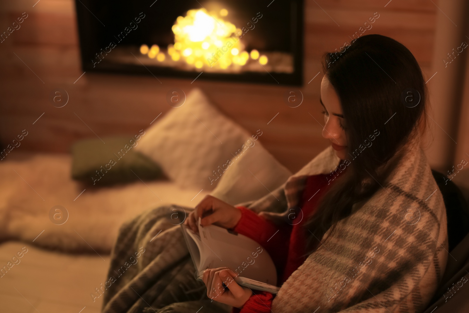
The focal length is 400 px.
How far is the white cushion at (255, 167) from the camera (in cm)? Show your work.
Endpoints: (259, 142), (214, 196)
Physical size ≈ 22.9 cm
Apparent size = √((259 − 214)² + (196 − 142)²) = 70 px
Distance from the camera = focal length × physical size / apparent size = 400 × 22.9 / 70 = 130.9 cm
